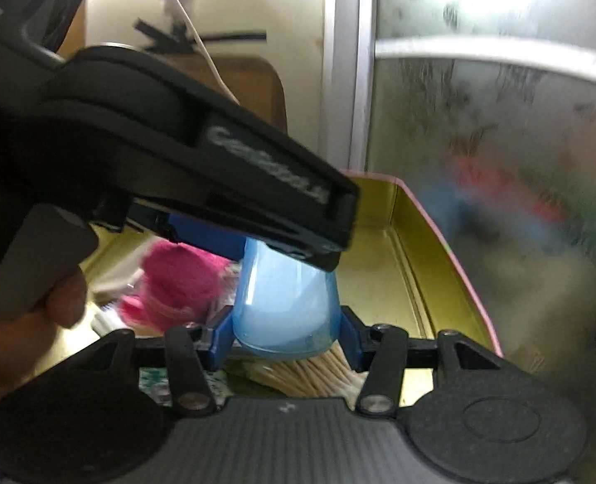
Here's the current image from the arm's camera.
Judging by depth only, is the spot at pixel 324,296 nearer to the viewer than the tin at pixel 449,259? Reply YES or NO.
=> YES
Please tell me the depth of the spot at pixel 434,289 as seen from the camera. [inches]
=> Close to 9 in.
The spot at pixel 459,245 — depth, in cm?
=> It's about 33 cm away.
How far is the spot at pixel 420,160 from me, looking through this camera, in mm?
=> I'd estimate 372 mm.
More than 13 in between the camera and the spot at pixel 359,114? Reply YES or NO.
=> YES
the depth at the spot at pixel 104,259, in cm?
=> About 26 cm.
